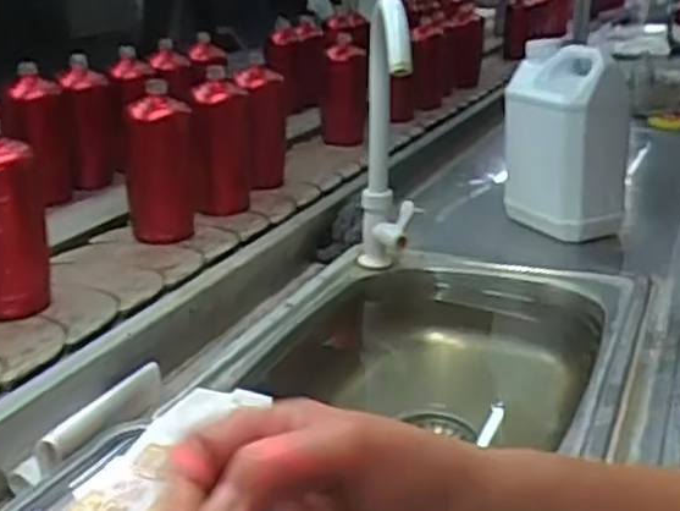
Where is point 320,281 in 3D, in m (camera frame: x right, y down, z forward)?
(-0.022, 0.030, 0.961)

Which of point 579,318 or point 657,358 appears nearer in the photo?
point 657,358

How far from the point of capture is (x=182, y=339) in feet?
2.756

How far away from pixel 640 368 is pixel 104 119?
0.737 meters

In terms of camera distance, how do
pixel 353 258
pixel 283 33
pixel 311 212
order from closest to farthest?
1. pixel 353 258
2. pixel 311 212
3. pixel 283 33

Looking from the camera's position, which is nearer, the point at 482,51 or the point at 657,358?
the point at 657,358

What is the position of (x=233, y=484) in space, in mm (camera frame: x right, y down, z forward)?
(-35, 76, 278)

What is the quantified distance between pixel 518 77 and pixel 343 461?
2.854 ft

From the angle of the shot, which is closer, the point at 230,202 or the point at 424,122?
the point at 230,202

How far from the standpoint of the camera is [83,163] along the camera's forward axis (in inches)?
47.01

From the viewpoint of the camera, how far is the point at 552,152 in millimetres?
1067

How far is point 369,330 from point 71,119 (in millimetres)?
508

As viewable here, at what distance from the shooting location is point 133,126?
1.059 metres

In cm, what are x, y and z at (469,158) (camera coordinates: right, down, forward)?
(27.1, -20.3, 176.6)

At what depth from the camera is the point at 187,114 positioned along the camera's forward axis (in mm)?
995

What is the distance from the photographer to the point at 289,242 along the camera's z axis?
103.0cm

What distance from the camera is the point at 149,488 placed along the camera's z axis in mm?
568

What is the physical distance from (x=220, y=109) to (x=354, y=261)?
0.258m

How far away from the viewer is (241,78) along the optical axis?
47.04 inches

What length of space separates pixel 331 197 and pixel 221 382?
1.649 ft

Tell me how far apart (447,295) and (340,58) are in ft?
2.236

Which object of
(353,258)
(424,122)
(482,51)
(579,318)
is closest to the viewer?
(579,318)

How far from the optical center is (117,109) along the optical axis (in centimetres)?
109.2
